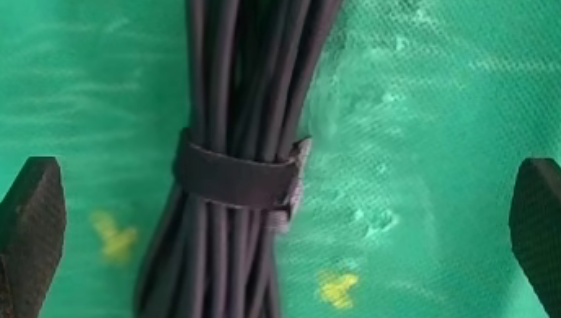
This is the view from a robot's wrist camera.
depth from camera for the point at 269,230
about 18.2 centimetres
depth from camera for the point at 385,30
about 18.3 centimetres
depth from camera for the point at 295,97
about 16.6 centimetres
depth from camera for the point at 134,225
about 19.9 centimetres
